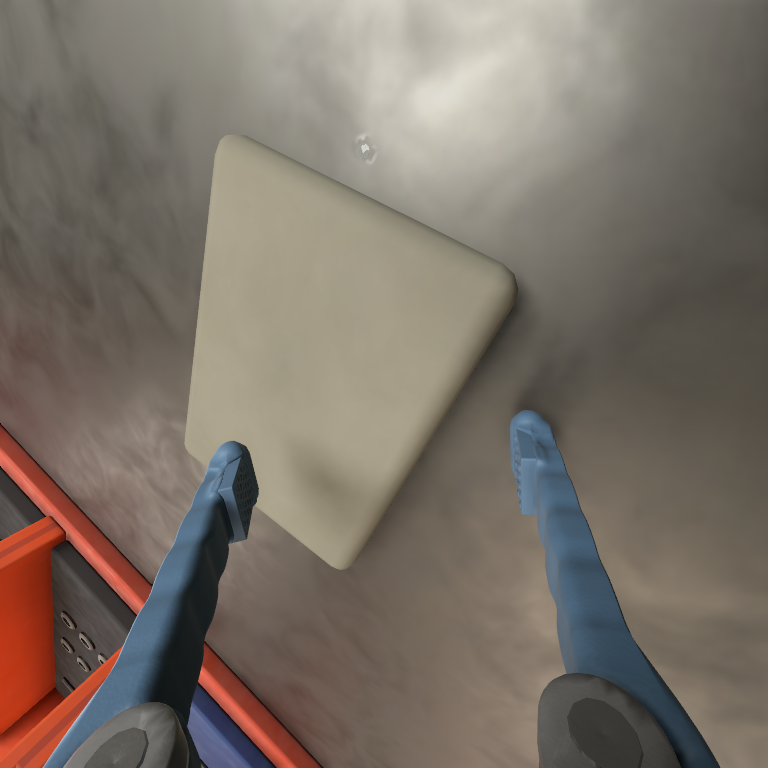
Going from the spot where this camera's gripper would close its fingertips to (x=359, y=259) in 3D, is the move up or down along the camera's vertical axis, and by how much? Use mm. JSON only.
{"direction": "up", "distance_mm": 88}

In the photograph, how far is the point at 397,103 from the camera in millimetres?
144

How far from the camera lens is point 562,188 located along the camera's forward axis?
0.131m

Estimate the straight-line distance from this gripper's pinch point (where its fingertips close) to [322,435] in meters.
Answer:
0.040

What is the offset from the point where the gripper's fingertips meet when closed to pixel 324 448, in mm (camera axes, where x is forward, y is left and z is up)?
(24, 32, -2)

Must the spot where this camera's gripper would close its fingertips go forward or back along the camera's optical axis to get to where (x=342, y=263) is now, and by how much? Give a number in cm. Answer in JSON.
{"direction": "back", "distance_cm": 2.0}

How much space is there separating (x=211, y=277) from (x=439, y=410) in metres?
0.142

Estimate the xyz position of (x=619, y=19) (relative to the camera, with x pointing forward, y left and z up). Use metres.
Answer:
(0.110, -0.074, 0.115)

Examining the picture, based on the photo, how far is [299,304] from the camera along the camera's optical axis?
0.560 feet

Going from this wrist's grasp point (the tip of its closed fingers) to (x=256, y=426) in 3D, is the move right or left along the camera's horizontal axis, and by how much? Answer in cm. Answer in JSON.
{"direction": "left", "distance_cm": 7.8}

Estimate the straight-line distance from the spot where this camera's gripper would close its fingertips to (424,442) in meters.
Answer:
0.023

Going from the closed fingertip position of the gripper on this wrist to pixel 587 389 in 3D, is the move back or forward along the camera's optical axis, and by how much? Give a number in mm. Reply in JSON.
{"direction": "back", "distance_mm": 23}

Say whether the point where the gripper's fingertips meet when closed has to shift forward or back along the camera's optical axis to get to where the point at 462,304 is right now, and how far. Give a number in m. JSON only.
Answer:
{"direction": "back", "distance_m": 0.036}

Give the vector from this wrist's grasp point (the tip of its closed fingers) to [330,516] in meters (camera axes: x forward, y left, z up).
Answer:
(0.043, 0.031, -0.047)

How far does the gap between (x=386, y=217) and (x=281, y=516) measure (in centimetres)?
19.9

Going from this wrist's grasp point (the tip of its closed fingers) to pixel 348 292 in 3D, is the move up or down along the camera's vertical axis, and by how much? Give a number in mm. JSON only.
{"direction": "up", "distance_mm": 76}

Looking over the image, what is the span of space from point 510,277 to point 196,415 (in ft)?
0.713

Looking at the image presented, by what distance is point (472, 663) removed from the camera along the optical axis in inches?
9.56

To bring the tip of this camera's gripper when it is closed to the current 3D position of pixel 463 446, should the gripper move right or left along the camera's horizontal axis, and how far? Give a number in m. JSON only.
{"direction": "right", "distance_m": 0.044}

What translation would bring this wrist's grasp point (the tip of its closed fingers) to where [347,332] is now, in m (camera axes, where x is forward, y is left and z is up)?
(-0.009, 0.015, 0.059)
